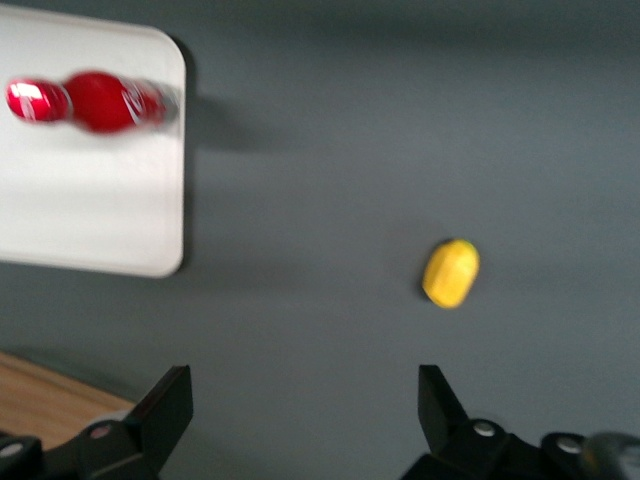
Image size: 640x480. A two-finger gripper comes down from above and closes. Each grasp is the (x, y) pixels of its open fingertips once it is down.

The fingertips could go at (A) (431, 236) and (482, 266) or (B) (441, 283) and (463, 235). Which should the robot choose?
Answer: A

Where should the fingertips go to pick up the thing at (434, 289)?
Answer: [[417, 264], [478, 270]]

